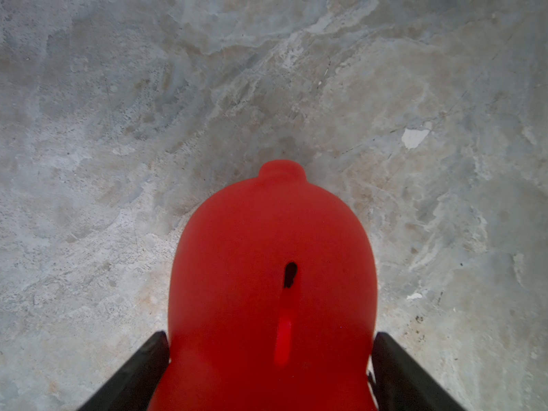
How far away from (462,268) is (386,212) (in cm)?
7.1

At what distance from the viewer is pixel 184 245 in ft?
0.327

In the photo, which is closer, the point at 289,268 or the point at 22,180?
the point at 289,268

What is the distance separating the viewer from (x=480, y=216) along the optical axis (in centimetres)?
18.0

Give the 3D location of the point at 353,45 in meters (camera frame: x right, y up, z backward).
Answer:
(0.059, 0.112, -0.176)

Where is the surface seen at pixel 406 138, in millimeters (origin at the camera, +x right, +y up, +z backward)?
(99, 47, -178)

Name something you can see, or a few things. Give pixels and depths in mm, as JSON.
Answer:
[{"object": "red piggy bank", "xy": [273, 256], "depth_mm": 90}]

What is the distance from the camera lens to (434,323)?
0.181 metres

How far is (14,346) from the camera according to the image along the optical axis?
0.177 meters

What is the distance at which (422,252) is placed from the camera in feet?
0.589

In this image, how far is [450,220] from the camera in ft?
0.589

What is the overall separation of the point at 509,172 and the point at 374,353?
0.181 metres

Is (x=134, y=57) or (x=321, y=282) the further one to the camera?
(x=134, y=57)

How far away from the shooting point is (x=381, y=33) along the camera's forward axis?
176 millimetres

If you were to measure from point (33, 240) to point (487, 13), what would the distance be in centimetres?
38.2

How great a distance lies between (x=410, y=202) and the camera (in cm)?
17.9

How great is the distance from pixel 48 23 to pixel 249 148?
0.182 m
